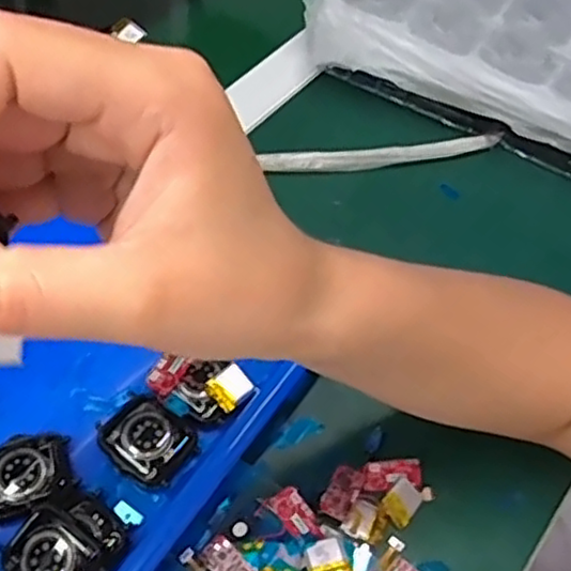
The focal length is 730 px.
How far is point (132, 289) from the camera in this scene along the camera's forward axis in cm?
16.4

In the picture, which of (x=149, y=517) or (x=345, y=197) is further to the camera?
(x=345, y=197)

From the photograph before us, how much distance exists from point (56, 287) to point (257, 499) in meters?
0.225

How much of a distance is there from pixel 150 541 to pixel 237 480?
50 mm

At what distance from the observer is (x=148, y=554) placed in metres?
0.332

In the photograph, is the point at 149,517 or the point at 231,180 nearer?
the point at 231,180

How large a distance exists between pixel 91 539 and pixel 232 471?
0.245 feet

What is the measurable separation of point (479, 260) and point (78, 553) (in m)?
0.307

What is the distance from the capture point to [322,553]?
33.7cm

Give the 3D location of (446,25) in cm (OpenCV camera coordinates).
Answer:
(10.7, -17.4, 49.8)

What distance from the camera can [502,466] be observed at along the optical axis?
0.366 meters

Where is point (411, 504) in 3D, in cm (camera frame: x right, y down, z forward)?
(6.3, 10.9, 36.4)

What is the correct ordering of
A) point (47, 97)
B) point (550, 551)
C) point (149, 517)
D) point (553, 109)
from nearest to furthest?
point (47, 97) < point (149, 517) < point (553, 109) < point (550, 551)

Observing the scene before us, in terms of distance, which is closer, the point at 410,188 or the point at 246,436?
the point at 246,436

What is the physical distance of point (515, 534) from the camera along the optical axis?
35.6 centimetres

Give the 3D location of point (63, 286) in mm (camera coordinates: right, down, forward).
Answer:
(-48, 0, 157)

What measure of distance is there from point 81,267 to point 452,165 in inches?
14.73

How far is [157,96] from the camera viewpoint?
16.4 cm

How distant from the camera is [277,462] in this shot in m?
0.378

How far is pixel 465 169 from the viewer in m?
0.496

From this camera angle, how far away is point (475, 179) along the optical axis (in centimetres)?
49.5

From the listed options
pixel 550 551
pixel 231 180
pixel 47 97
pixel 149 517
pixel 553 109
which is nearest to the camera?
pixel 47 97

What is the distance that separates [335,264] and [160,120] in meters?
0.075
